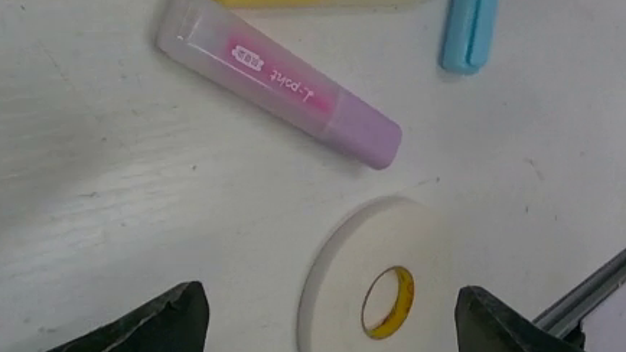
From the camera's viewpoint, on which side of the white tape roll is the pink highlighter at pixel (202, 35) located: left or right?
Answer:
left
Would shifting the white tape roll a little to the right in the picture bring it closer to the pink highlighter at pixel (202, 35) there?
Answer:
no
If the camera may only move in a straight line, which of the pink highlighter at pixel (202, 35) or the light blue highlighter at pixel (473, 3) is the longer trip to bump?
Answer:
the light blue highlighter
